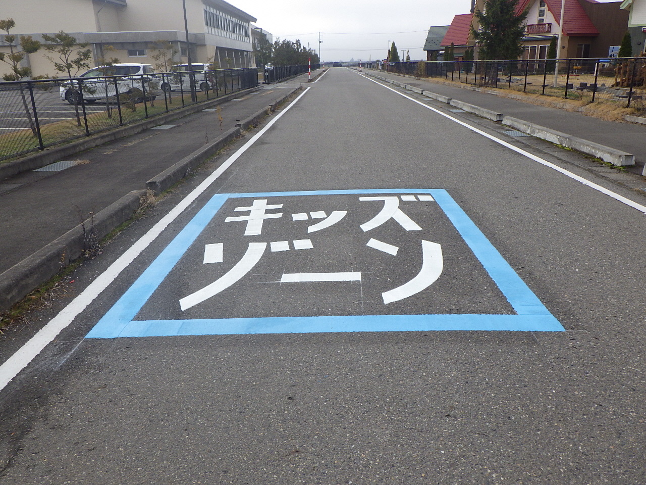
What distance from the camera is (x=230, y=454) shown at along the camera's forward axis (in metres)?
2.32

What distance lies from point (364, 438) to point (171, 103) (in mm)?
17534

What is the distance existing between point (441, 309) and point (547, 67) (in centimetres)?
2819

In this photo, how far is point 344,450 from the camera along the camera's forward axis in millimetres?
2318

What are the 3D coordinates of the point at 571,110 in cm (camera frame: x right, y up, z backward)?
(770, 410, -1590)

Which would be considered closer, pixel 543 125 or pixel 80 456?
pixel 80 456

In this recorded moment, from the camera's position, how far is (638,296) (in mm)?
3676

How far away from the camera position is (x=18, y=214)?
236 inches

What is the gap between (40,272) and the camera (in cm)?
408

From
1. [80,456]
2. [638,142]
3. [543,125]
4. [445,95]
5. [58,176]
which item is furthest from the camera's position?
[445,95]

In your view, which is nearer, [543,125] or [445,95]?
[543,125]

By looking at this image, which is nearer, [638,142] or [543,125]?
[638,142]

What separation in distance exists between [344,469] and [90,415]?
134 cm

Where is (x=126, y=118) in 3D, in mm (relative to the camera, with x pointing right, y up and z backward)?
(-5346, 3370, -13922)

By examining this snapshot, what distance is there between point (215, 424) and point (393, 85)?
33.7 meters

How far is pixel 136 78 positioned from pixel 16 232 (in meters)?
10.3

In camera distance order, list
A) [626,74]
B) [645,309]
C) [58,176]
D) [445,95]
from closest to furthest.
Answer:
[645,309], [58,176], [626,74], [445,95]

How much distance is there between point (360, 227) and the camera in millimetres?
5273

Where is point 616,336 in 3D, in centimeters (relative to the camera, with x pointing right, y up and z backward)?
(182, -58, -317)

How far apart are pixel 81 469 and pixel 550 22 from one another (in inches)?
2070

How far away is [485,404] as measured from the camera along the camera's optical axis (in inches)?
102

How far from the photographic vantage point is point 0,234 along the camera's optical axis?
527 cm

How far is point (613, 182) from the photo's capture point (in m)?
7.00
